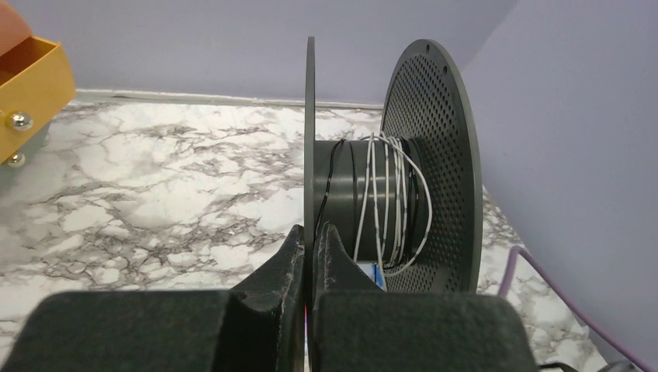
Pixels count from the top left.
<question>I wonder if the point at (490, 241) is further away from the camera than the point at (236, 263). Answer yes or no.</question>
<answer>yes</answer>
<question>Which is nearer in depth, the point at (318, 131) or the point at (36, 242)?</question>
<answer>Comparing how far the point at (318, 131) and the point at (36, 242) are from the camera, the nearer is the point at (36, 242).</answer>
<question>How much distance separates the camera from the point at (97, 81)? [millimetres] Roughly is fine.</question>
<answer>From where the picture was taken, the point at (97, 81) is about 612 mm away.</answer>
